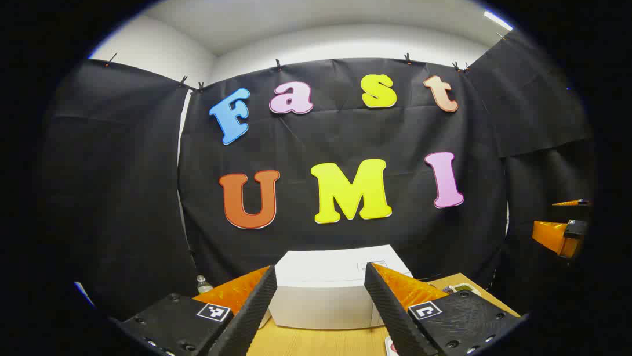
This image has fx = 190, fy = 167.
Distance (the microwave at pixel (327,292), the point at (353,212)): 44 cm
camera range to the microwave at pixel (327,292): 37 cm
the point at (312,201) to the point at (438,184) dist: 57 cm
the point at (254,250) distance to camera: 75 cm
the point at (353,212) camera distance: 76 cm
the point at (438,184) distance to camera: 70 cm
